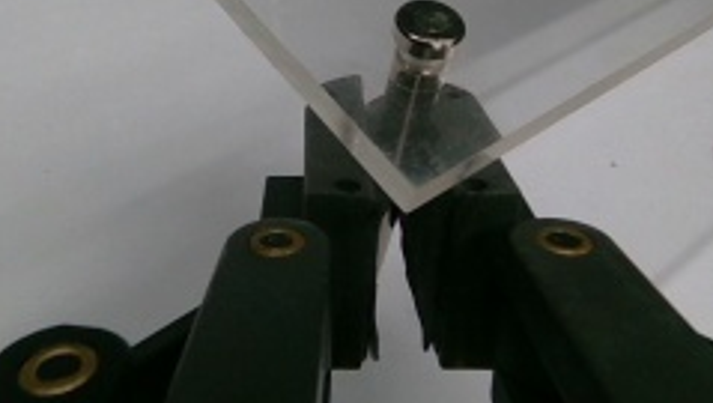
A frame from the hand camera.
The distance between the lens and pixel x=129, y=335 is 12 cm.
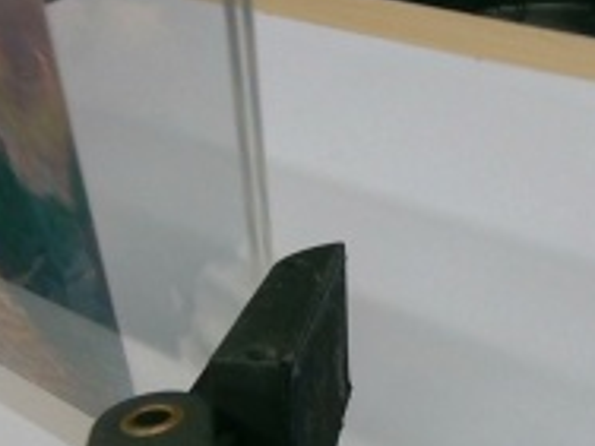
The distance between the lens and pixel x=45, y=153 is 17 cm.
